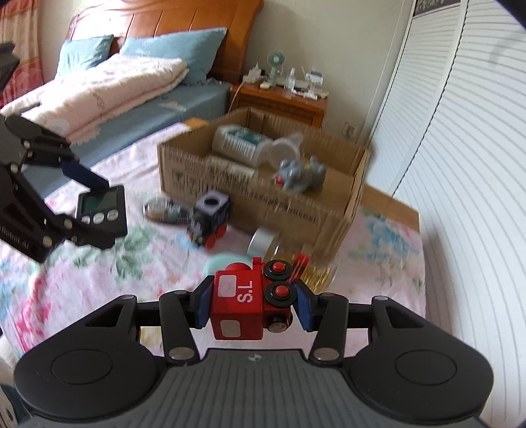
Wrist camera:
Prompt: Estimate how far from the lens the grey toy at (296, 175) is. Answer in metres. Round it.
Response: Close to 0.32 metres.

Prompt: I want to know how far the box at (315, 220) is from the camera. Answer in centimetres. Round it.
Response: Somewhere near 25 centimetres.

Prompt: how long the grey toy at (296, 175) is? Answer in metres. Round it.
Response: It's 0.08 metres long.

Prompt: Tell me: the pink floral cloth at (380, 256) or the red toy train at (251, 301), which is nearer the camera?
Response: The red toy train is the nearer one.

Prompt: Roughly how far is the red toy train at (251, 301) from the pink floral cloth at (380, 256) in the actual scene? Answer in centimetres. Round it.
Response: Estimated: 26 centimetres.

